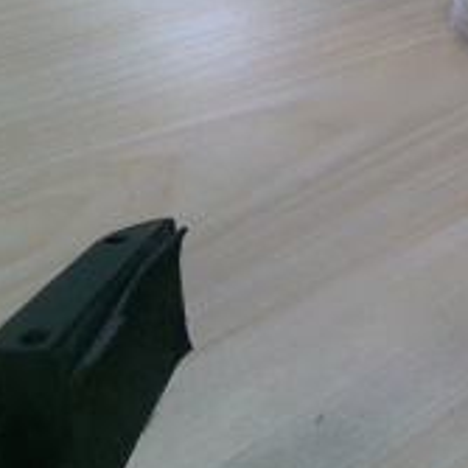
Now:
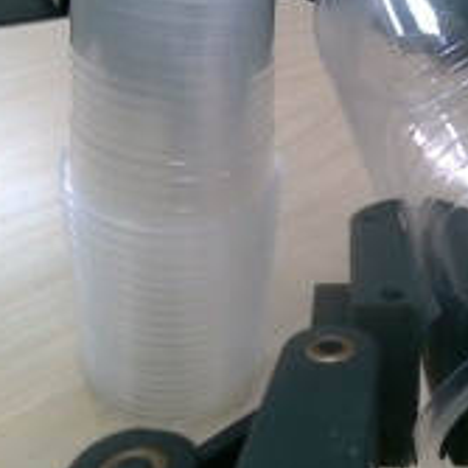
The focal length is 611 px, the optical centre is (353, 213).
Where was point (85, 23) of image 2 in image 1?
out of view
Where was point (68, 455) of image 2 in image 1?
[449, 86]
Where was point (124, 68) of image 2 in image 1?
out of view
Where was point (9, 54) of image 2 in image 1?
out of view
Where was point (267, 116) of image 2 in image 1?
out of view
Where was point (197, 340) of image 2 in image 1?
out of view
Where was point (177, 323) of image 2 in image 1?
out of view
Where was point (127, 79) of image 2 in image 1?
out of view
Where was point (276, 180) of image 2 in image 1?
out of view
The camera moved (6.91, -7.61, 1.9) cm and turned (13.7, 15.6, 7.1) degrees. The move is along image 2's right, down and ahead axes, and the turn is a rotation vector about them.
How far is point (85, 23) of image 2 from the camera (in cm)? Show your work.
In image 1: out of view, so can't triangulate
Depth by eye ≈ 15.3 cm
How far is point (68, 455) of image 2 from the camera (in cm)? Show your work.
In image 1: (449, 86)
Lens distortion: small
Without the rotation = (449, 86) rotated by (-13.7, -15.6, -7.1) degrees = (274, 234)
Parallax in y = 234 - 455 = -221 px
Pixels from centre = 234 - 213 = 21 px
Depth = (focal length · move down - pixels from centre · move ahead) / parallax = (611 · (-7.61) - 21 · 1.9) / (-221) = (-4649.71 - 39.9) / (-221) = -4689.61 / (-221) = 21.2 cm
